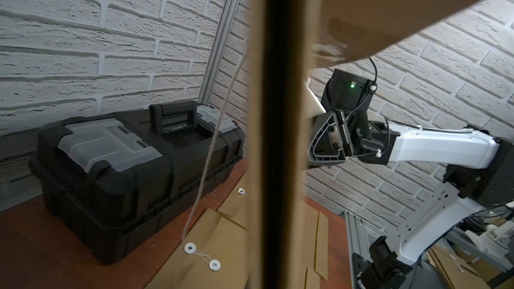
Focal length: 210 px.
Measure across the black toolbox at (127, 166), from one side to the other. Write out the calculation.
Physical size ≈ 24.0 cm
Edge pixels: (119, 112), (140, 243)
Size in the image = sqrt((140 - 119)^2 + (243 - 112)^2) = 133 px
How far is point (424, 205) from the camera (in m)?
0.46
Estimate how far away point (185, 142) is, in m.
0.46
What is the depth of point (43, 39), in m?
0.34
